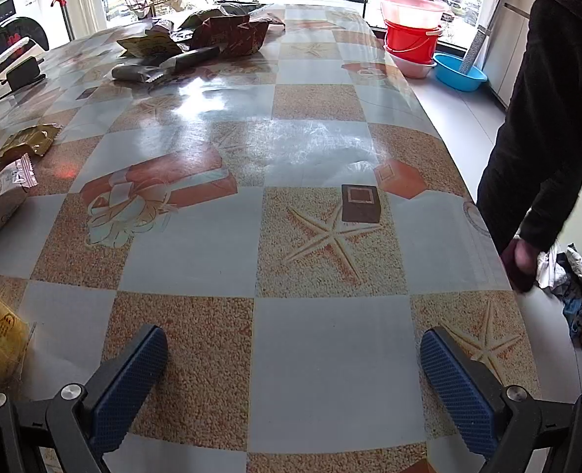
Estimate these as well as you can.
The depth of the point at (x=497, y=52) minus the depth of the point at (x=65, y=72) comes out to 89.8 cm.
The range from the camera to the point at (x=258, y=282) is 12.7 cm.
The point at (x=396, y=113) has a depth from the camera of 20.9 cm.
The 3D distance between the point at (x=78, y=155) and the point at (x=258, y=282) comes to 17.6 cm.
